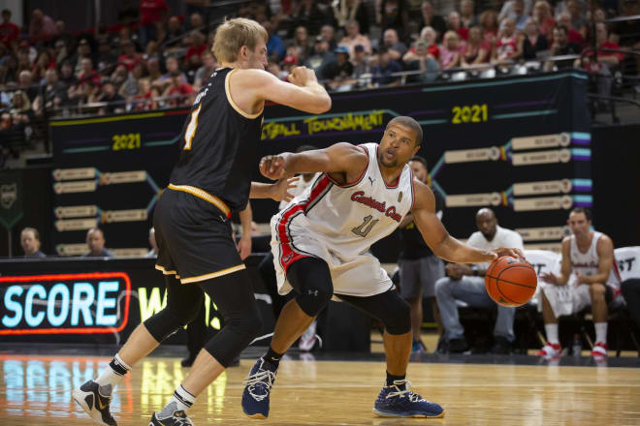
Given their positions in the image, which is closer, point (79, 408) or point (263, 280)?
point (79, 408)

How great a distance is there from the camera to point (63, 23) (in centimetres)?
2247

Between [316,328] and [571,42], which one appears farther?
[571,42]

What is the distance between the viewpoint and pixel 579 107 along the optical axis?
11.7m

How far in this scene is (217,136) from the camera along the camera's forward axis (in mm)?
4160

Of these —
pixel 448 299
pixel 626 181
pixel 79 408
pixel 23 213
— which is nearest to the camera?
pixel 79 408

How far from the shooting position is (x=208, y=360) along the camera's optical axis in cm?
407

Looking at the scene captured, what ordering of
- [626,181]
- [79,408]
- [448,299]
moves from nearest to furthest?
[79,408]
[448,299]
[626,181]

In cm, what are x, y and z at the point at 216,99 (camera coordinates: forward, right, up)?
(419, -46, 50)

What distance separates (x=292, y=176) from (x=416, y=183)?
779mm

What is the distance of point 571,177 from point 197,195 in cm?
825

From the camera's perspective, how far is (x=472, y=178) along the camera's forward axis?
1244 cm

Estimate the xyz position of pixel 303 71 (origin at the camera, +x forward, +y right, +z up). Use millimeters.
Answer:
(4262, -76, 638)

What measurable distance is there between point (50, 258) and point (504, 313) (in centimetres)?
519

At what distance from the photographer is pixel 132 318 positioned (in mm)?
10492

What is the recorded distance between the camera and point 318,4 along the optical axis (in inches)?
674

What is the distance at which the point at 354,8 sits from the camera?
15.9 metres

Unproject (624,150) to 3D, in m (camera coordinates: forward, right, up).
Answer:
(11.75, 3.77, 0.78)

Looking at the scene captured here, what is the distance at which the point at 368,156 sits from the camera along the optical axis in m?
5.06

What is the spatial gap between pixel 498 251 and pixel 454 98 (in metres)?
7.58

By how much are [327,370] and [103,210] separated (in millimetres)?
8297

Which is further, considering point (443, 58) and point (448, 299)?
point (443, 58)

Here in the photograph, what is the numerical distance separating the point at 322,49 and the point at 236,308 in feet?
36.7
